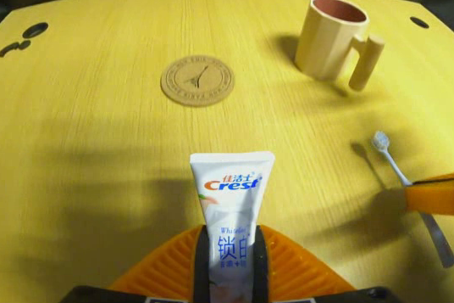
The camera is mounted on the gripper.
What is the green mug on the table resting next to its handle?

The mug isn't green; it's beige.

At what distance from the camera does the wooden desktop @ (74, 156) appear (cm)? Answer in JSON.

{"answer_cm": 23.7}

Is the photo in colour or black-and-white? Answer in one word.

Colour

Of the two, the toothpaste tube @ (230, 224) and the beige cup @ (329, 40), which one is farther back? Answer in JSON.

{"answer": "beige cup"}

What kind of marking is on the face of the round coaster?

It has a dark circular design with lines in the middle and lettering around it.

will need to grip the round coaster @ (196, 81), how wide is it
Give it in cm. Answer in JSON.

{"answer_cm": 8.6}

